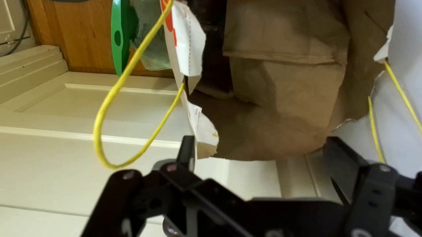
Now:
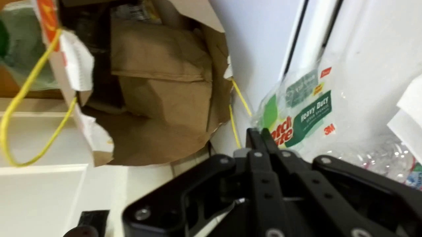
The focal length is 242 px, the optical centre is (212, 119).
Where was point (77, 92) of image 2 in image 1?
[185, 78]
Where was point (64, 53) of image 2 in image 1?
[175, 30]
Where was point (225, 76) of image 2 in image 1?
[376, 57]
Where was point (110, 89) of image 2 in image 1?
[219, 72]
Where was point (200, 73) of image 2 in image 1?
[331, 53]
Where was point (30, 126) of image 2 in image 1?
[150, 102]
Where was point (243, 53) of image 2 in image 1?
[405, 22]
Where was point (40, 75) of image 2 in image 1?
[159, 55]
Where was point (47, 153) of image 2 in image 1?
[161, 128]
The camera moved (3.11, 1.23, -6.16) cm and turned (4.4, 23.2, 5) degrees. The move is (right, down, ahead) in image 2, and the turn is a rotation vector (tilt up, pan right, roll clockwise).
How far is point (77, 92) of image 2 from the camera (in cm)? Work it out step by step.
Match in image 1: (185, 78)
Lens distortion: small
Without the rotation = (185, 78) rotated by (-4.4, -23.2, -5) degrees = (72, 100)
Disparity in y = 100 - 92 = 8 px, too small to triangulate
Estimated depth: about 25.6 cm
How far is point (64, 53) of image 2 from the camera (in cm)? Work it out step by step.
Match in image 1: (175, 30)
Lens distortion: small
Without the rotation = (175, 30) rotated by (-4.4, -23.2, -5) degrees = (56, 46)
Disparity in x = 56 - 64 = -8 px, too small to triangulate
Estimated depth: about 23.5 cm
